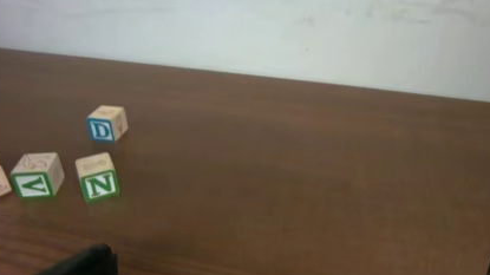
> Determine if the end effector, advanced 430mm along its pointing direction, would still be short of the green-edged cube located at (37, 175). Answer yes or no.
No.
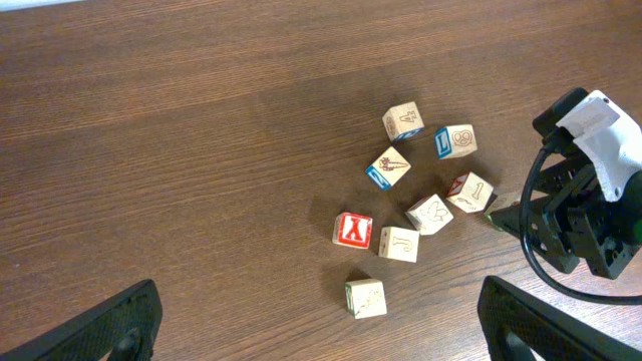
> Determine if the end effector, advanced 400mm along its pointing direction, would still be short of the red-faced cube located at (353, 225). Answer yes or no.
No.
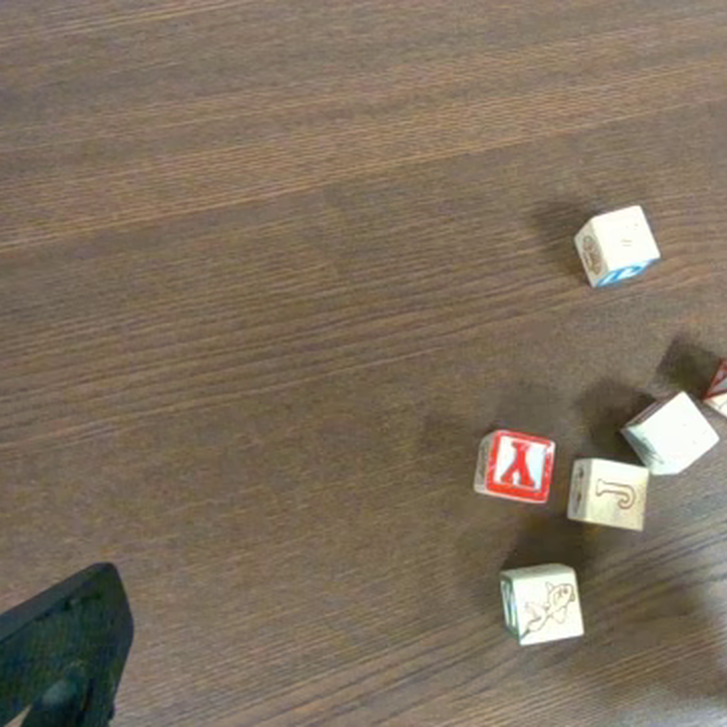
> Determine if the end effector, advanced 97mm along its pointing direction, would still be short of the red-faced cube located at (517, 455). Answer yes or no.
Yes.
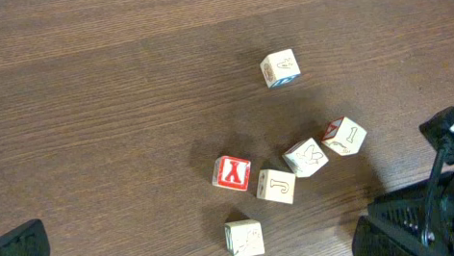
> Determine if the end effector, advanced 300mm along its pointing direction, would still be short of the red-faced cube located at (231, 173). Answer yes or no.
No.
